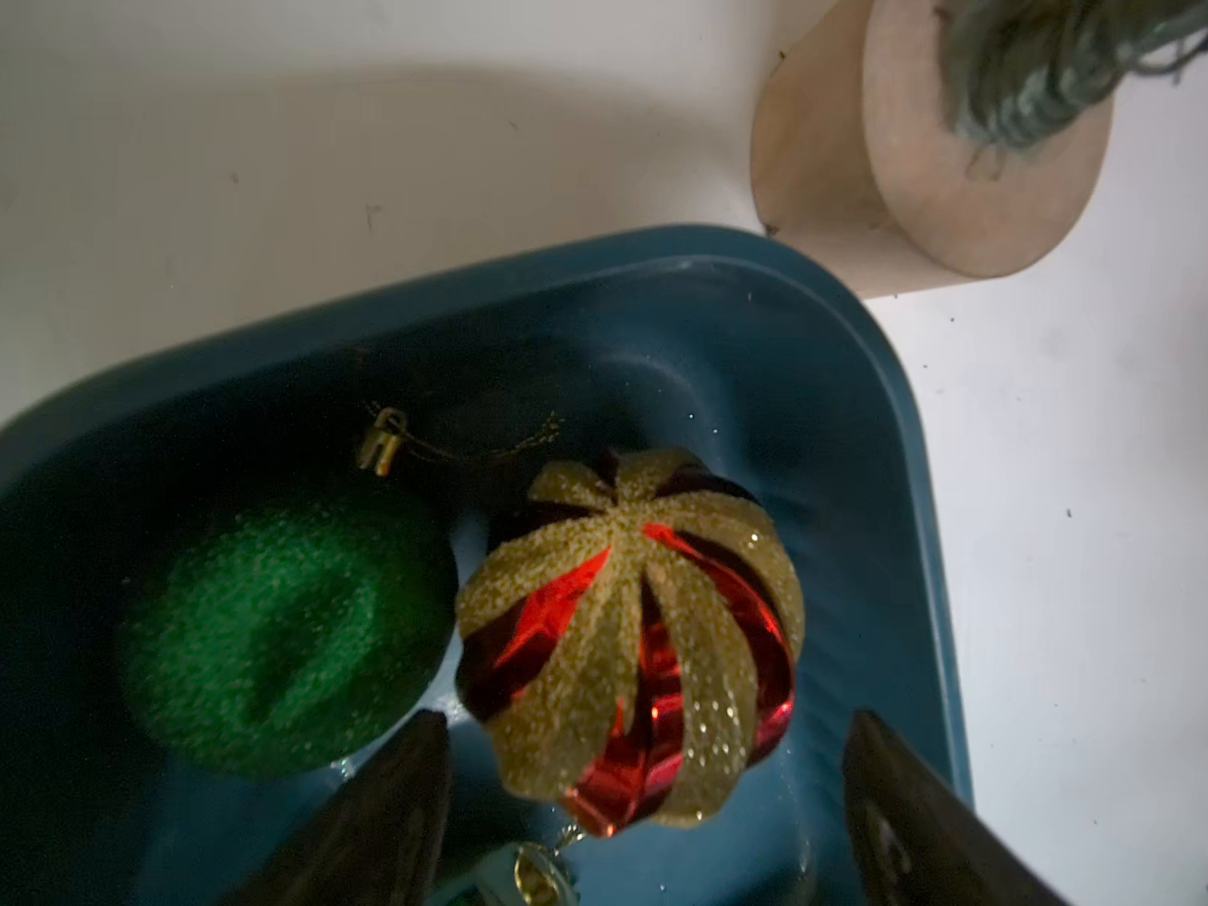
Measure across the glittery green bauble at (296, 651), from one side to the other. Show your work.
True size: about 4.8 cm
Edge pixels: (250, 501), (330, 760)
Size in the image = sqrt((330 - 250)^2 + (760 - 501)^2) = 271 px
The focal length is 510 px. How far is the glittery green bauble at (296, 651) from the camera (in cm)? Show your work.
Distance from the camera = focal length * true size / size in the image = 510 * 4.8 / 271 = 9.0 cm
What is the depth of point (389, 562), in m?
0.098
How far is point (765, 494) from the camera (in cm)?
14.8
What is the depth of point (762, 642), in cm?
9.5
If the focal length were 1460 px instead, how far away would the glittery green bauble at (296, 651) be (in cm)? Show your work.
Distance from the camera = focal length * true size / size in the image = 1460 * 4.8 / 271 = 25.9 cm
